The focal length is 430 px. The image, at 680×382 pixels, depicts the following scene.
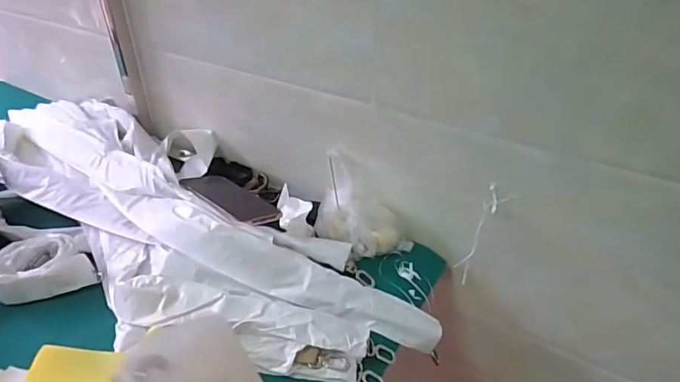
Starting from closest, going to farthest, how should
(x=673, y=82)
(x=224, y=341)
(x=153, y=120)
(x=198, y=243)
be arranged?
(x=224, y=341) → (x=673, y=82) → (x=198, y=243) → (x=153, y=120)

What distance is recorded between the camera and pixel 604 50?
448 mm

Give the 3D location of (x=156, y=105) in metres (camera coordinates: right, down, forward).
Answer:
(-0.356, -0.166, 0.825)

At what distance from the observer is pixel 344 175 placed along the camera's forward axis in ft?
2.08

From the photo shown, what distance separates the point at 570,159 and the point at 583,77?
97 mm

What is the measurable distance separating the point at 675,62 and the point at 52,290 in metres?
0.72

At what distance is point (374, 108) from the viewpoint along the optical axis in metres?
0.58

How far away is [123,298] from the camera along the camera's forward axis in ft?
1.62

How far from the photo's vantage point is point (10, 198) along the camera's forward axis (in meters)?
0.68

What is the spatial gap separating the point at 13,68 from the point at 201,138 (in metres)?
0.92

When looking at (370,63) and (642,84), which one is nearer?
(642,84)

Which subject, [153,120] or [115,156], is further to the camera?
[153,120]

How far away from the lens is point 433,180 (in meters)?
0.59

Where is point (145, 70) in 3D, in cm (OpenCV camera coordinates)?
(-36.4, -22.5, 79.2)

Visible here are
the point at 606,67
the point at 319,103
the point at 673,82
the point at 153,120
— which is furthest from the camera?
the point at 153,120

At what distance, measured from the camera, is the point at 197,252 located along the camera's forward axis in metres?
0.54

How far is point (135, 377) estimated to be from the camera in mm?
176

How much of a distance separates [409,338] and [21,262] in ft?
1.65

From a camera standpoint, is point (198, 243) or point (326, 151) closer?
point (198, 243)

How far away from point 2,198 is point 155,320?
15.65 inches

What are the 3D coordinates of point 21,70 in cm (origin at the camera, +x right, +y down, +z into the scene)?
(-93.3, -35.5, 123.5)

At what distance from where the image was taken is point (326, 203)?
2.041 feet

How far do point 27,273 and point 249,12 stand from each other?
44.3 cm
